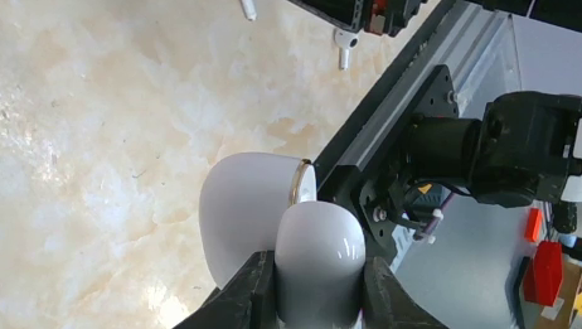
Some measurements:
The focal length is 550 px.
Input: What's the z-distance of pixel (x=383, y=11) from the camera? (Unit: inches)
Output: 10.8in from the camera.
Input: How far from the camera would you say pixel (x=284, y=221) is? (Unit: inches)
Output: Depth: 5.2in.
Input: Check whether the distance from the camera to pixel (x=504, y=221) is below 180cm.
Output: Yes.
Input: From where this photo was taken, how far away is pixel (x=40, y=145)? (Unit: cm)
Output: 25.0cm or so.
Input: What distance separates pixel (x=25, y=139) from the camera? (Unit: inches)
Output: I'd say 9.6in.
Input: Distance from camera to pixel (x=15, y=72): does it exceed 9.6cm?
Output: Yes.
